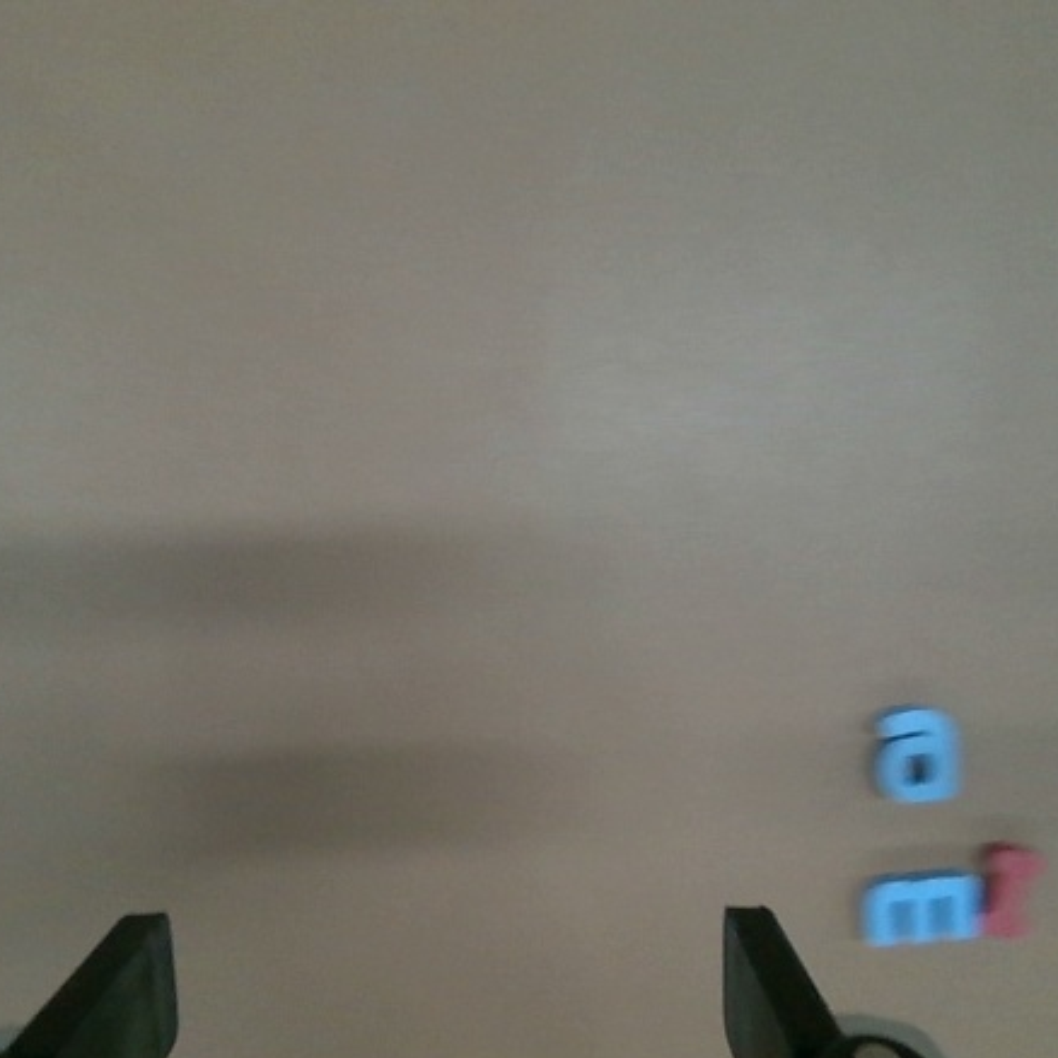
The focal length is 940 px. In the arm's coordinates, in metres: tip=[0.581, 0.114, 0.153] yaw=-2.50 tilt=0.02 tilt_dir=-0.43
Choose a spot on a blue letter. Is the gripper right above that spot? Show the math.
Blue letter: at (919, 771)
Going straight down, the gripper lands at: (480, 713)
Error right in the picture ≈ 0.150 m
Error up in the picture ≈ -0.023 m
Picture right, in the arm's axes = (cos(yaw), sin(yaw)) = (cos(-2.50), sin(-2.50)) = (-0.801, -0.598)
Picture up, in the arm's axes = (-sin(yaw), cos(yaw)) = (0.598, -0.801)
Move = error right × picture right + error up × picture up = 0.150 × (-0.801, -0.598) + (-0.023) × (0.598, -0.801) = (-0.134, -0.071) m
Target = tip + move = (0.581, 0.114) + (-0.134, -0.071) = (0.447, 0.043) m
Length of the move = √((-0.134)² + (-0.071)²) = 0.152 m
Lined up (within 0.02 m)? 0.152 ≥ 0.02, so no
